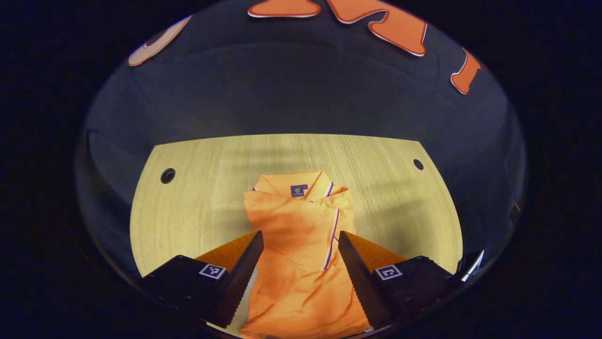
Estimate the camera's range to the point at column 202, row 148.
[A] 39.8 centimeters
[B] 60.0 centimeters
-> A
What's the distance from my viewpoint to the orange polo shirt at column 301, row 245?
[A] 16.7 centimeters
[B] 42.6 centimeters
[C] 10.4 centimeters
[D] 26.6 centimeters
-> D
Looking at this photo, what's the depth of the wooden table at column 197, row 188?
[A] 32.4 centimeters
[B] 17.0 centimeters
[C] 61.6 centimeters
-> A
I want to know how far the point at column 219, row 115 is from the camera.
[A] 8.9 centimeters
[B] 34.1 centimeters
[C] 17.4 centimeters
[D] 66.9 centimeters
-> B
Is it the point at column 309, row 246 or the point at column 324, row 145 that's closer to the camera?
[A] the point at column 309, row 246
[B] the point at column 324, row 145
-> A
How far does the orange polo shirt at column 301, row 245 sit from the wooden table at column 197, row 188?
[A] 12.9 centimeters
[B] 19.6 centimeters
[C] 29.8 centimeters
-> C
distance camera the point at column 337, row 165
[A] 25.4 centimeters
[B] 40.3 centimeters
[C] 16.1 centimeters
[D] 10.1 centimeters
-> B
How far back from the lens is the point at column 286, row 223?
[A] 15.7 centimeters
[B] 99.8 centimeters
[C] 29.1 centimeters
[D] 53.9 centimeters
-> C
